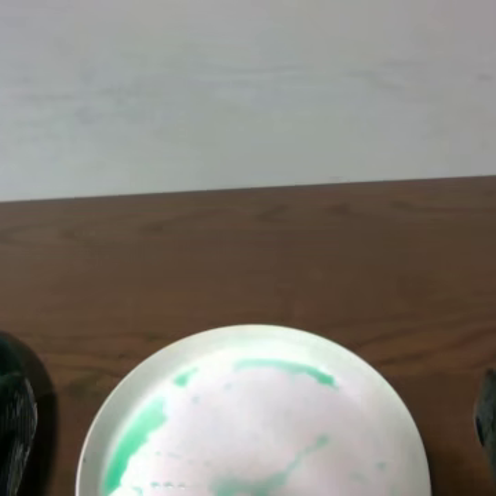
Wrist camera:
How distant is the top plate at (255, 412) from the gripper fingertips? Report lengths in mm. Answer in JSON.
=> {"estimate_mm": 202}
